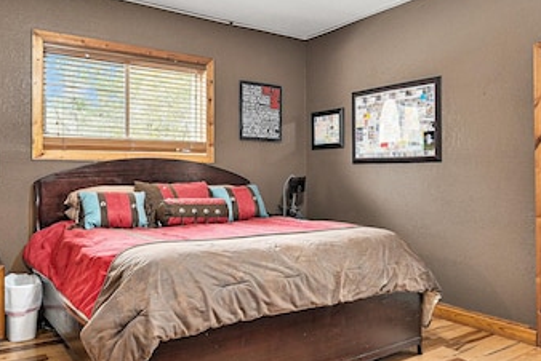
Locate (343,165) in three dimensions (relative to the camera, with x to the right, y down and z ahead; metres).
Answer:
(0.71, -0.15, 4.91)

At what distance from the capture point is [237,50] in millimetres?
4868

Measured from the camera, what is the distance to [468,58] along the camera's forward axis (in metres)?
3.76

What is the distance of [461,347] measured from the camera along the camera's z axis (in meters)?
3.32

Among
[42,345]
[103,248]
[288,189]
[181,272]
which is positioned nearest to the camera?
[181,272]

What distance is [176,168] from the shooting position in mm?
4429

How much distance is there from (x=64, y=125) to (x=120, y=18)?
3.38 ft

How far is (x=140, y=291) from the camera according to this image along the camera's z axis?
2097 millimetres

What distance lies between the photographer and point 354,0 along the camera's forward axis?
4.20m

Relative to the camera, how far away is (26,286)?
3353 millimetres

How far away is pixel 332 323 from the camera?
271 centimetres

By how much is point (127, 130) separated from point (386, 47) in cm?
238

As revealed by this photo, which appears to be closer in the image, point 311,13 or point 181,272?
point 181,272

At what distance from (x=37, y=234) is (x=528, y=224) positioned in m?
3.43

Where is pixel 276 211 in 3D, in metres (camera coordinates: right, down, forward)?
(0.05, 0.31, 5.08)

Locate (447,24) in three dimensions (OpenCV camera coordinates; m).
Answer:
(1.38, -1.22, 3.90)

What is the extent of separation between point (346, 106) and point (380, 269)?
7.59 feet

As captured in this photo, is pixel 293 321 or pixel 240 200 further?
pixel 240 200

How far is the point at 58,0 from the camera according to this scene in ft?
12.7

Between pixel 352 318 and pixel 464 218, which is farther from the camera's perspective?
pixel 464 218

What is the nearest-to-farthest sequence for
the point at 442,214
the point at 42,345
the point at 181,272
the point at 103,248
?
1. the point at 181,272
2. the point at 103,248
3. the point at 42,345
4. the point at 442,214

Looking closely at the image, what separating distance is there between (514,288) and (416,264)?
3.02 feet

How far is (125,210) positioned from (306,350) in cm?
171
